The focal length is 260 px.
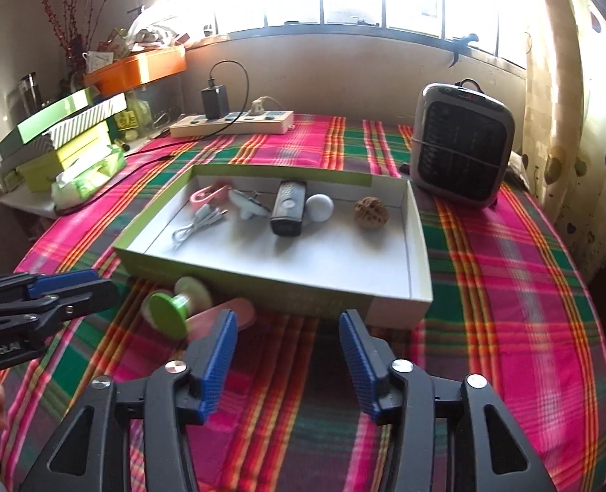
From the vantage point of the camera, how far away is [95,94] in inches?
16.02

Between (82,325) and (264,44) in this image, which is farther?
(264,44)

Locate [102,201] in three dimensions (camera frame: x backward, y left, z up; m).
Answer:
(-0.299, 0.293, 0.067)

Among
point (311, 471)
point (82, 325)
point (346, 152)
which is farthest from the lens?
point (346, 152)

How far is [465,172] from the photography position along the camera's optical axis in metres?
0.239

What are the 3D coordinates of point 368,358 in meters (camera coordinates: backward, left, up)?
(-0.081, -0.023, -0.038)

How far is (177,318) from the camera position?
0.136 meters

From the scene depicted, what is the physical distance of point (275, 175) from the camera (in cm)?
26.5

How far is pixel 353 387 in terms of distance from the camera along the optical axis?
0.451 ft

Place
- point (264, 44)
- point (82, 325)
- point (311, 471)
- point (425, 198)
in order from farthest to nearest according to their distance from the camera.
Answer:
point (264, 44)
point (425, 198)
point (82, 325)
point (311, 471)

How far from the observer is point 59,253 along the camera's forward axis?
8.76 inches

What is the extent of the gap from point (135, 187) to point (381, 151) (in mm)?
374

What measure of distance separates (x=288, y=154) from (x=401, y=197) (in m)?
0.177

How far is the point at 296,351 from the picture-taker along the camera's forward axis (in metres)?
0.156

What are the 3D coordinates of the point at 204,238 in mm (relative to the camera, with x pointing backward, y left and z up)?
(-231, 91, 7)

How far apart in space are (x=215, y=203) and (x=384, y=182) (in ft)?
0.570

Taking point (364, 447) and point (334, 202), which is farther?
point (334, 202)

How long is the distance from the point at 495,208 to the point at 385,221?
18.8cm

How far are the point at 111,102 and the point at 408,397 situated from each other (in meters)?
0.627

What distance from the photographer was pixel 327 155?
356 mm

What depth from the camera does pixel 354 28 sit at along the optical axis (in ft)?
1.386

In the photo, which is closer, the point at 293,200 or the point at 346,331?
the point at 346,331

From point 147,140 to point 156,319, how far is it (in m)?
0.533
